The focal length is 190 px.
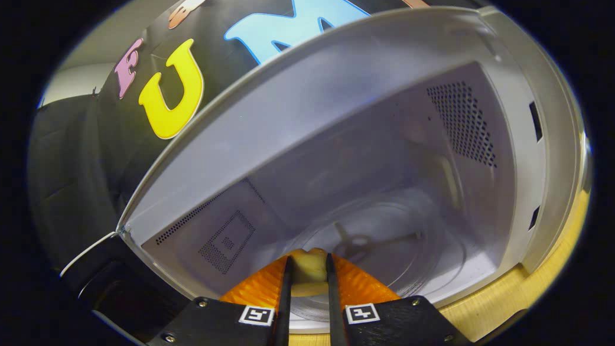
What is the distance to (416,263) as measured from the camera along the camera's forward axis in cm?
15.4

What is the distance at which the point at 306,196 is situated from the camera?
35.1cm

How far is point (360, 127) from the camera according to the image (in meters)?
0.288

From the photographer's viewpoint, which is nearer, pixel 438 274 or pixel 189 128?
pixel 189 128

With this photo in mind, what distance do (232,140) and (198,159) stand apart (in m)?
0.020

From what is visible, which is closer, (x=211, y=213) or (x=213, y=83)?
(x=211, y=213)

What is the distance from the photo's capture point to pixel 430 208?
207mm

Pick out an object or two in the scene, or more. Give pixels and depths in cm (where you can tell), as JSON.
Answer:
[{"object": "wooden table", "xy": [494, 309]}, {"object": "food", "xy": [309, 266], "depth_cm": 12.4}]

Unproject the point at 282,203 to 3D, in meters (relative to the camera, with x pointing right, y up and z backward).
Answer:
(-0.048, -0.067, -0.361)

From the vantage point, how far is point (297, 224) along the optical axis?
359mm

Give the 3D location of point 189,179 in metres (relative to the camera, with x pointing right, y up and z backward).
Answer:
(-0.055, -0.003, -0.078)

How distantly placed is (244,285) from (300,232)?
0.835ft

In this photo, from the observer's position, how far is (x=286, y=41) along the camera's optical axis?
12.49 inches

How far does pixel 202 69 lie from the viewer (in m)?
0.371

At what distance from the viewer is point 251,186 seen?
349 millimetres

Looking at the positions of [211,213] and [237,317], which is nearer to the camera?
[237,317]

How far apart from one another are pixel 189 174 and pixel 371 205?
278 millimetres

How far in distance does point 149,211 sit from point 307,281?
4.81 inches
